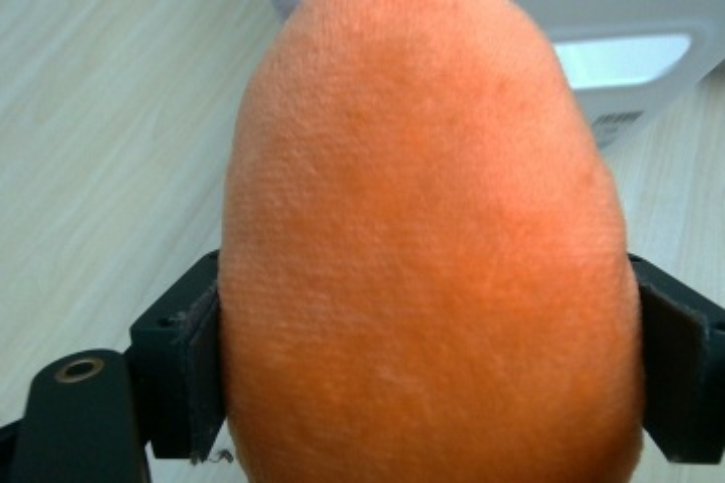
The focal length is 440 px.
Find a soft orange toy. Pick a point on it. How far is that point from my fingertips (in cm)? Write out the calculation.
Where the fingertips would meet: at (416, 270), depth ≈ 11.4 cm
Soft orange toy: at (429, 327), depth ≈ 6.0 cm
Forward = object depth − fingertip depth = 6.0 − 11.4 = -5.4 cm
Right of the fingertips ≈ -0.3 cm
Down from the fingertips ≈ 0.4 cm
Total distance = √(forward² + right² + down²) = √((-5.4)² + (-0.3)² + 0.4²) = 5.4 cm
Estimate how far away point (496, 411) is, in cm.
6.0
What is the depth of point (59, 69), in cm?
27.9
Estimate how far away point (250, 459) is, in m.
0.070
